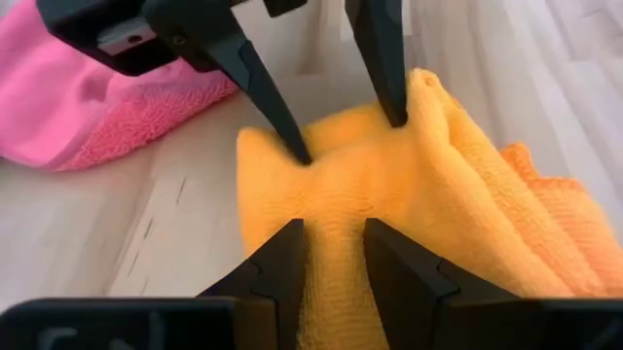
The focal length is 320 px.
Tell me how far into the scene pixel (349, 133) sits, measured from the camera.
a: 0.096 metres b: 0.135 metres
b: 0.135 metres
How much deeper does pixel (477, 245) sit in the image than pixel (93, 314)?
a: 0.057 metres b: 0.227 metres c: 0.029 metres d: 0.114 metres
a: 0.057 metres
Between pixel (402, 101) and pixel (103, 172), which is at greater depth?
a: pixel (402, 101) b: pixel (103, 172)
b: pixel (103, 172)
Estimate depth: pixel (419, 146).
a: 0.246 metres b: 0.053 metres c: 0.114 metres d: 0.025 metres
c: 0.114 metres
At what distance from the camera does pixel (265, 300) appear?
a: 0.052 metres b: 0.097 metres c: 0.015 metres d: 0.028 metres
a: 0.052 metres
